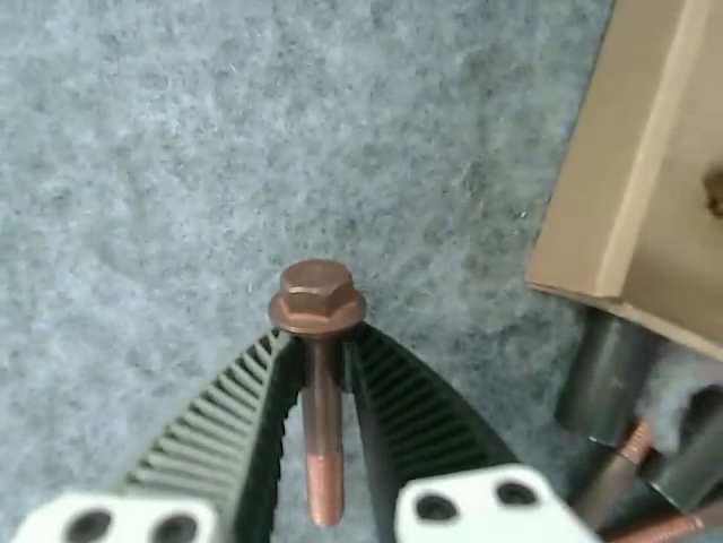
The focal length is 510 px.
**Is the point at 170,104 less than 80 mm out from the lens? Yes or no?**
no

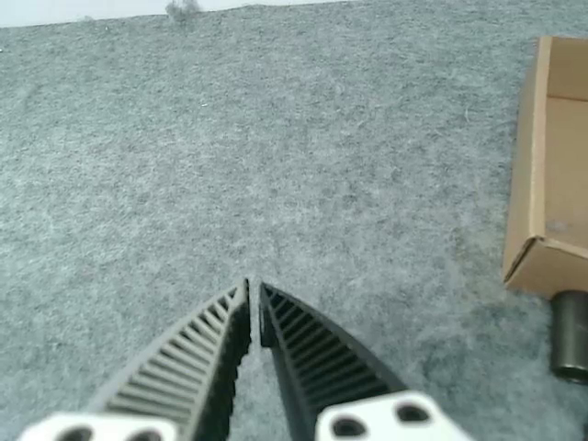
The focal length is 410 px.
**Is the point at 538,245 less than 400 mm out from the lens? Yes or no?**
yes

